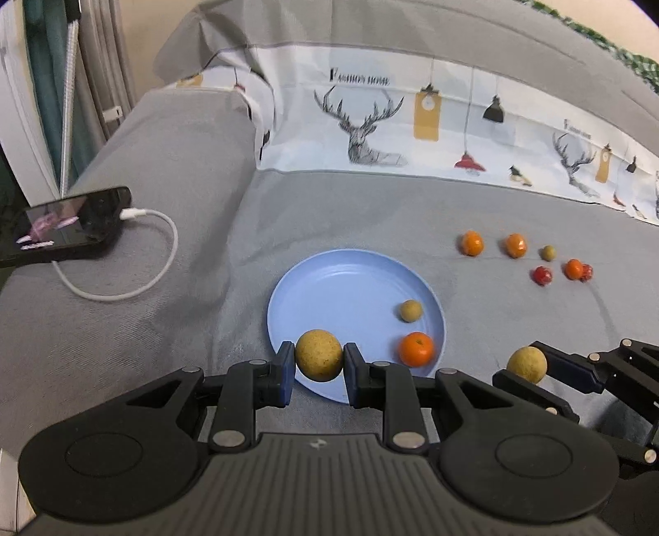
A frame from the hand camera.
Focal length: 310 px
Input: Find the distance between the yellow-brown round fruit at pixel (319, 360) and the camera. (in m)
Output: 0.129 m
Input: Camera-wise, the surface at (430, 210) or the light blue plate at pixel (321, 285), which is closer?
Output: the light blue plate at pixel (321, 285)
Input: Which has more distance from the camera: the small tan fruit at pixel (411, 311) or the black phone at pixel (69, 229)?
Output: the small tan fruit
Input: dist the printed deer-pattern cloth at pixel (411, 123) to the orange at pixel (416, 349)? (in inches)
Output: 20.3 in
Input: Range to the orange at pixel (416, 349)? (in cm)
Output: 30.0 cm
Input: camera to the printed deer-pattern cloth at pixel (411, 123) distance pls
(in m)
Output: 0.596 m
